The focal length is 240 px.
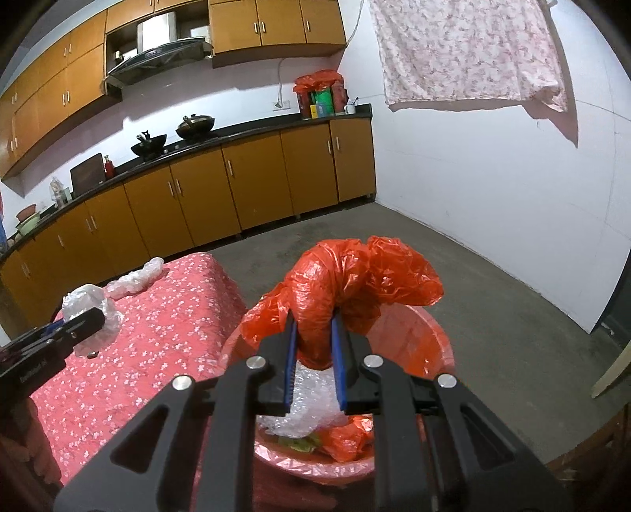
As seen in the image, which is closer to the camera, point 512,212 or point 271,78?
point 512,212

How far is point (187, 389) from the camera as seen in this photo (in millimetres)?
62

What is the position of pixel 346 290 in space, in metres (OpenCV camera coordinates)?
(0.016, 0.017, 0.122)

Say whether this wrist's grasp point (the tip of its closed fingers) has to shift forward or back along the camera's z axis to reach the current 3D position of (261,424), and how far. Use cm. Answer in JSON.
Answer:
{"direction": "forward", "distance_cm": 10.0}

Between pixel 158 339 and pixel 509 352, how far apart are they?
1.029 metres

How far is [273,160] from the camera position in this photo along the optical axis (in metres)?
1.573

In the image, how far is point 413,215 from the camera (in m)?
1.630

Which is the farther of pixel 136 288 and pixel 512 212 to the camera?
pixel 512 212

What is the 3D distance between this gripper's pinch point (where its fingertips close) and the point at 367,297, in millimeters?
32

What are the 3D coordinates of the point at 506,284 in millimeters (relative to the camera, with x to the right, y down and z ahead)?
(943, 140, 910)

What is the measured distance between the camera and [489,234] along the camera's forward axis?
3.427 ft

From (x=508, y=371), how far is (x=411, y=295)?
833 mm

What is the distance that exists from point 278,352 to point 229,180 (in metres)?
1.639

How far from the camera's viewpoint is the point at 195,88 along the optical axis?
150.0cm

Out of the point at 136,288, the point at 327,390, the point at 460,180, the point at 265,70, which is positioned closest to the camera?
the point at 327,390

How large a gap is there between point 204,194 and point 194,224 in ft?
0.753

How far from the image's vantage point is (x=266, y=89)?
5.714 feet

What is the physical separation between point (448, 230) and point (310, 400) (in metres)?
1.404

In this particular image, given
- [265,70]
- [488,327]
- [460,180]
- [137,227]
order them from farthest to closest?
[265,70] → [137,227] → [460,180] → [488,327]

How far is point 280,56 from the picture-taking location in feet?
5.230

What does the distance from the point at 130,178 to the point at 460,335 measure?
201.8cm

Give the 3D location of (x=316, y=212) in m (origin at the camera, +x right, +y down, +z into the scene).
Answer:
(0.011, -0.366, 1.990)

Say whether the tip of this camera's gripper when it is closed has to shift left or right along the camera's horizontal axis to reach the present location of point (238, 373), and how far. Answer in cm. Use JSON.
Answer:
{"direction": "left", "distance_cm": 2.7}

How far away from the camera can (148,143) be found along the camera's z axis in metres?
1.276

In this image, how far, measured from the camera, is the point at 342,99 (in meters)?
1.764

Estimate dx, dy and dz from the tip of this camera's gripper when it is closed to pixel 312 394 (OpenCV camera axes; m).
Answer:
(-0.005, 0.139, 0.144)

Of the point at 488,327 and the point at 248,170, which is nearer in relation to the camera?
the point at 488,327
